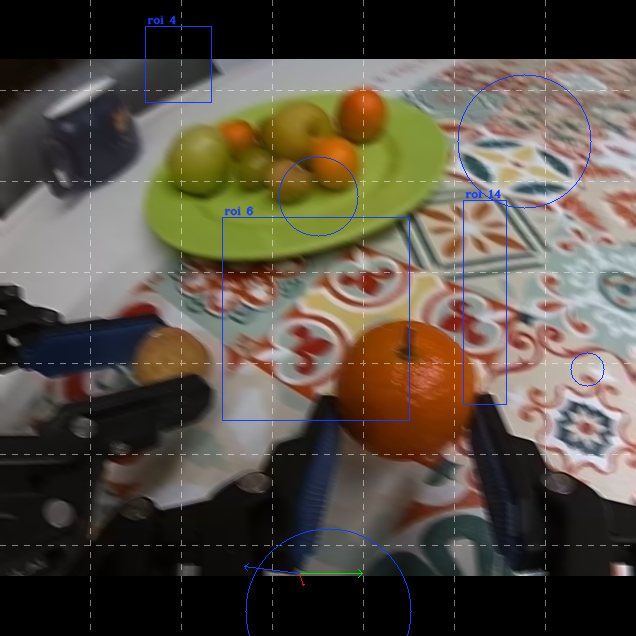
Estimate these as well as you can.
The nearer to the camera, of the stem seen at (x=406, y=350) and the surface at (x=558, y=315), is the stem seen at (x=406, y=350).
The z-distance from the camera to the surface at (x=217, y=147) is 255 mm.
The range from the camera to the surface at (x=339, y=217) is 227 mm.
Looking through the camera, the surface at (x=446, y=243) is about 219 mm away.
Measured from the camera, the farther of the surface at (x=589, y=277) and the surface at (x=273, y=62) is the surface at (x=273, y=62).
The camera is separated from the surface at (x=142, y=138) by 402 mm.
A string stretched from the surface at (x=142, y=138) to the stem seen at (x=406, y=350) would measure 429 mm.
